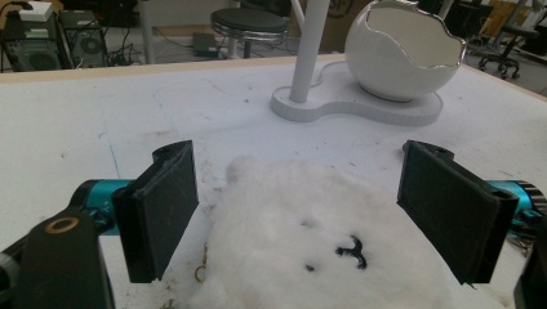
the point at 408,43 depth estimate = 15 in
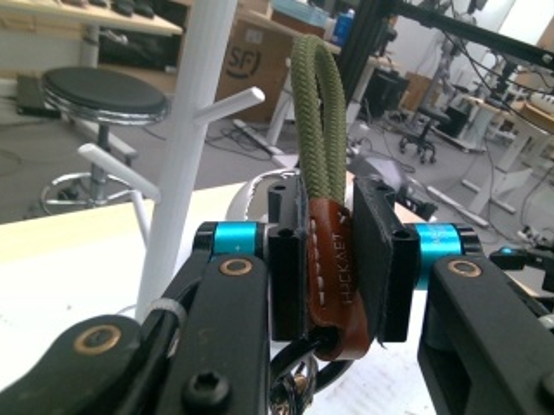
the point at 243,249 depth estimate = 4 in
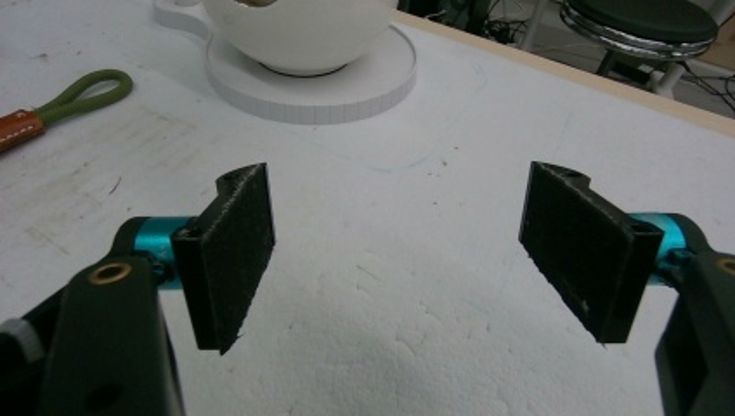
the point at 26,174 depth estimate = 8 in
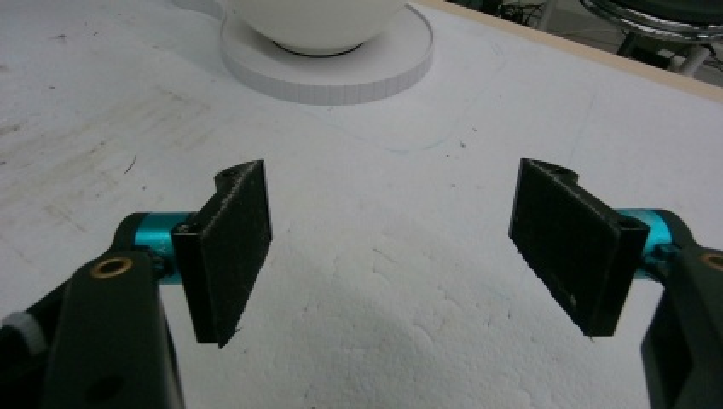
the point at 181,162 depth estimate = 8 in
